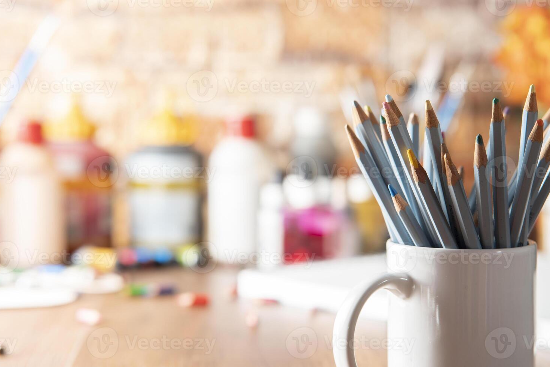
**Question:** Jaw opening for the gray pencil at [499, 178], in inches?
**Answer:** About 0.3 in

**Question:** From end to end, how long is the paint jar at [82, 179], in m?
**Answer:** About 0.161 m

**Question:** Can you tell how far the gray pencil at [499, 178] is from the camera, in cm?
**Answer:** About 49.4 cm

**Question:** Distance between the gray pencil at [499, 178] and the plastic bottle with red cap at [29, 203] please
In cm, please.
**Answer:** About 61.1 cm

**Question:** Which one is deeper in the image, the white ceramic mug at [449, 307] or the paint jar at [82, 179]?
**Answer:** The paint jar

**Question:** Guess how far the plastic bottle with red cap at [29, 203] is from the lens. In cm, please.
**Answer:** About 96.6 cm

